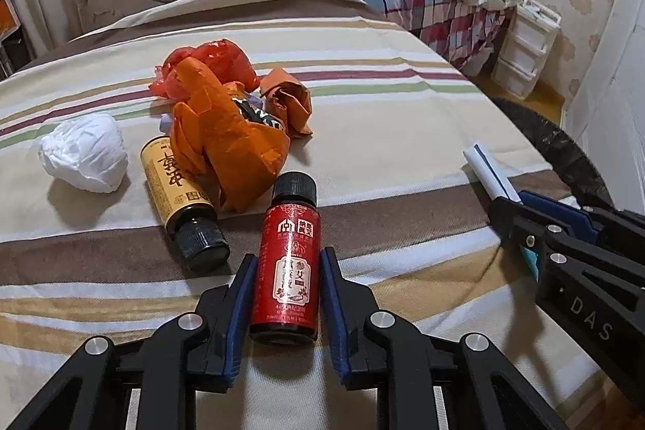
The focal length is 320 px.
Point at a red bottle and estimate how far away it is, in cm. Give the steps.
Position in the image: (290, 234)
Opposite edges: (258, 257), (319, 259)
Size in pixels = √((319 - 258)² + (259 - 257)²) = 61 px
Actual size ≈ 2.2 cm
Depth = focal length · actual size / size in pixels = 320 · 2.2 / 61 = 11.5 cm
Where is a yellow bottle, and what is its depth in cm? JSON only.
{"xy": [174, 178], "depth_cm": 13.1}
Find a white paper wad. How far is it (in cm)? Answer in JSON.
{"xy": [87, 152], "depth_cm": 13.3}
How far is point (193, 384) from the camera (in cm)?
6.2
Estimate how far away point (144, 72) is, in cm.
23.3
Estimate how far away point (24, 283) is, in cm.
11.2
